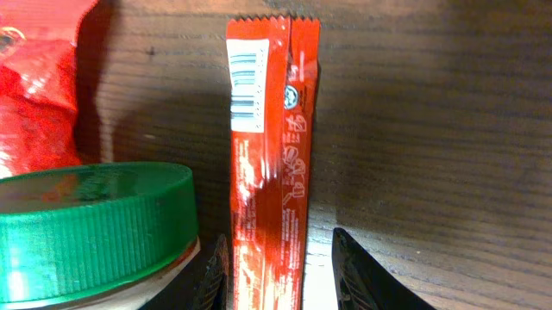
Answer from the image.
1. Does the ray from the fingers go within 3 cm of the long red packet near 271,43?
no
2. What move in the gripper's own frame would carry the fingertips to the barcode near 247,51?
0.9 cm left, 6.3 cm up, 3.3 cm forward
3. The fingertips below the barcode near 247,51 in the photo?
yes
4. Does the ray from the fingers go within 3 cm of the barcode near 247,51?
no
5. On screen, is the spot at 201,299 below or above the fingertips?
below
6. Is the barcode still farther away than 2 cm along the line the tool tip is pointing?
yes
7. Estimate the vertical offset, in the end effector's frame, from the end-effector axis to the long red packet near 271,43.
6.6 cm up
